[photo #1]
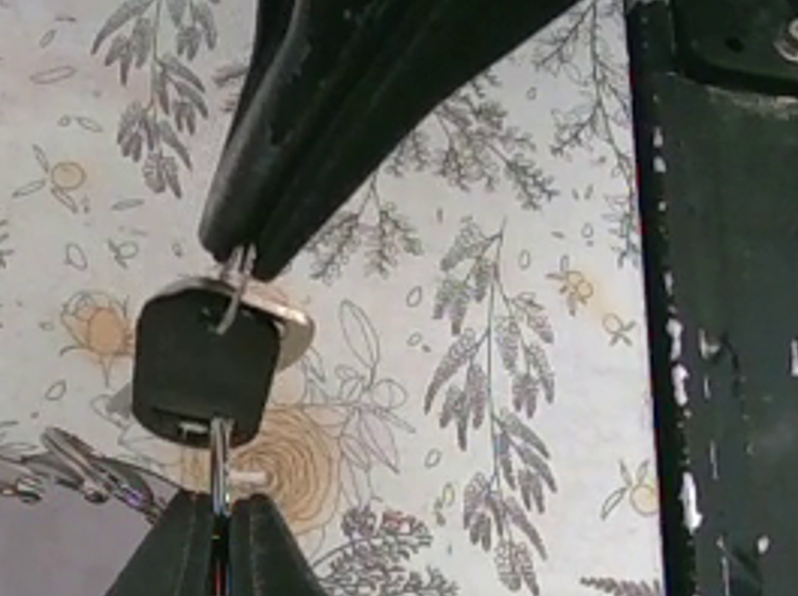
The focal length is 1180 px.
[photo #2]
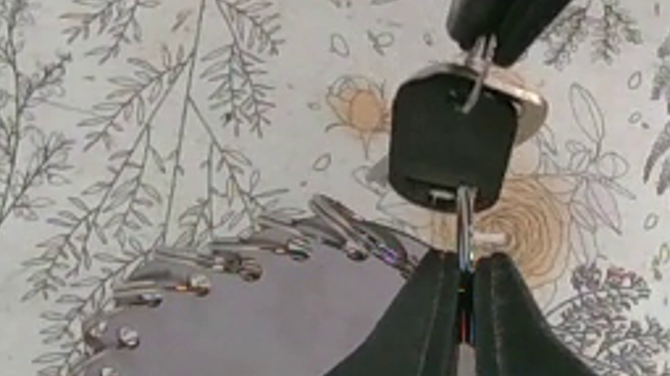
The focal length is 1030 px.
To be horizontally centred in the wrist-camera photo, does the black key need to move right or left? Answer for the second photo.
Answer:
Left.
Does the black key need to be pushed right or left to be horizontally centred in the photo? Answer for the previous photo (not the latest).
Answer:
Right.
